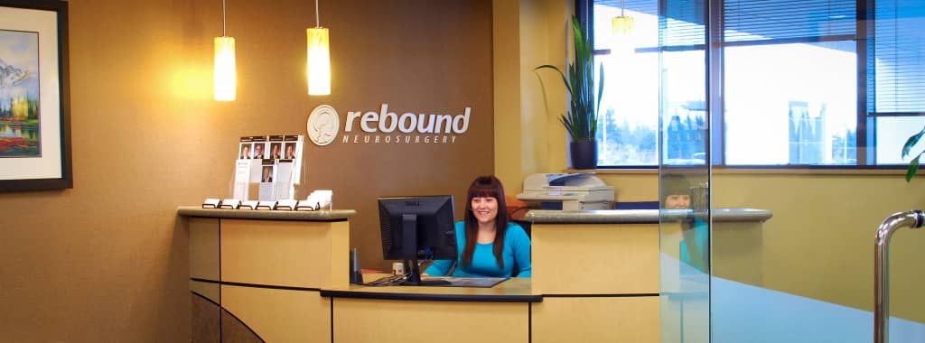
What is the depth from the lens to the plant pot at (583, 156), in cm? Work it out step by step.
Opposite edges: (583, 140), (583, 169)
Physical span parallel to the image plane: about 21.5 cm
Apparent span = 169 - 140 = 29 px
Focal length: about 830 px
Depth = focal length * physical span / apparent span = 830 * 21.5 / 29 = 615.3 cm
